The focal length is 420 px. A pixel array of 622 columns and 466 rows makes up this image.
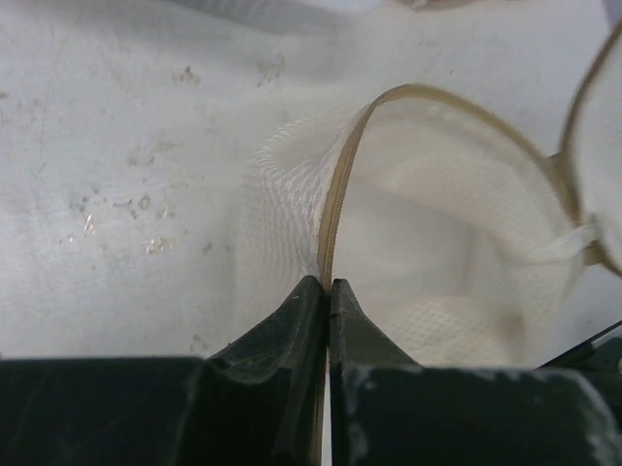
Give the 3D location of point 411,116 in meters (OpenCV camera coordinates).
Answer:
(0.054, -0.062, 0.221)

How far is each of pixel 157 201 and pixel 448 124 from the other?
0.213 m

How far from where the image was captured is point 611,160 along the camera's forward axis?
0.217 metres

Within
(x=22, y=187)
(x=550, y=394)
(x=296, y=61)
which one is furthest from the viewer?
(x=296, y=61)

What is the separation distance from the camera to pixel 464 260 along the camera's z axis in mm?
242

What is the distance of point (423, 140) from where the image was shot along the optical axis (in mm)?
229

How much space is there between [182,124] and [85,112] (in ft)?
0.214

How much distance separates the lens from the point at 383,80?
40.6 cm

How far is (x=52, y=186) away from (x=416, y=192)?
242mm

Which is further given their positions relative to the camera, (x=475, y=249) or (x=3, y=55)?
(x=3, y=55)

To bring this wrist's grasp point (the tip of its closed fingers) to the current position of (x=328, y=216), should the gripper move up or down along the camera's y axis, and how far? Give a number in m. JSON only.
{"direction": "up", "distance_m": 0.024}

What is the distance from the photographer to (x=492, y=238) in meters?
0.239

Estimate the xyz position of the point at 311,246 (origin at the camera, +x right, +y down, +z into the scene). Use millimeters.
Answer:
(0, 5, 151)

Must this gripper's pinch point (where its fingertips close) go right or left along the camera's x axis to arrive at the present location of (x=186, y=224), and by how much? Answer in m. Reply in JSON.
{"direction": "left", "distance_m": 0.100}

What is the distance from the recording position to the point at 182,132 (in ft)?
1.088

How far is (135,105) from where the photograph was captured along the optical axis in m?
0.322

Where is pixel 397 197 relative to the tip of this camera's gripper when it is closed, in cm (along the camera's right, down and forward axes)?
(4.4, -3.9, 8.8)

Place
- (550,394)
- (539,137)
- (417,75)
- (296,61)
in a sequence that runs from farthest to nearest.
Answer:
(539,137), (417,75), (296,61), (550,394)

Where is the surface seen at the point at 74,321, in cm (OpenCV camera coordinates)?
(-15.9, 6.0, 29.3)

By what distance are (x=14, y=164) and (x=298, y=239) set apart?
235 mm

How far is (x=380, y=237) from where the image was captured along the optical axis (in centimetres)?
24.0

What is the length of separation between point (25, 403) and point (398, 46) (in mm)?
447

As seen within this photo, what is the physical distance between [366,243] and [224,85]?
19.4cm

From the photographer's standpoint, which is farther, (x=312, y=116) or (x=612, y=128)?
(x=312, y=116)

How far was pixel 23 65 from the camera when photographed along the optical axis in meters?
0.298

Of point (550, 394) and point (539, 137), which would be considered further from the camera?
point (539, 137)

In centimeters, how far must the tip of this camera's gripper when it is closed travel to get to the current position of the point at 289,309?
4.2
